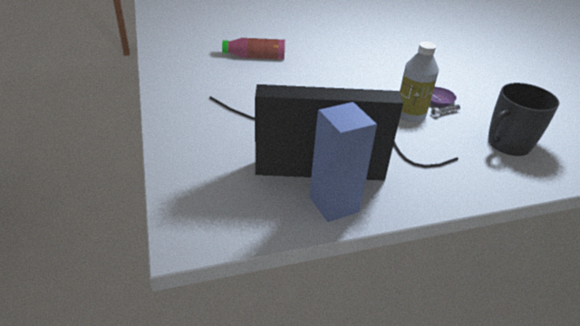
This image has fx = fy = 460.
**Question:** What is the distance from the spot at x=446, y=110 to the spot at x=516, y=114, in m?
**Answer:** 0.157

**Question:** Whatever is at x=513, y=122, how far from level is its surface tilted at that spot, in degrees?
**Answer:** 88

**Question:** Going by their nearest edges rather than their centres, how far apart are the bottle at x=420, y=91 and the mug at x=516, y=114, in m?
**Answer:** 0.110

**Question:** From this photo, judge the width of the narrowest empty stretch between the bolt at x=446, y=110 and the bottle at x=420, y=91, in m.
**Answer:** 0.007

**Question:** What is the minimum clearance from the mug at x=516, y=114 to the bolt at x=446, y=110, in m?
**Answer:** 0.078

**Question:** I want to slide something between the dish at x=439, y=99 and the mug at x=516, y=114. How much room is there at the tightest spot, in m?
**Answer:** 0.095

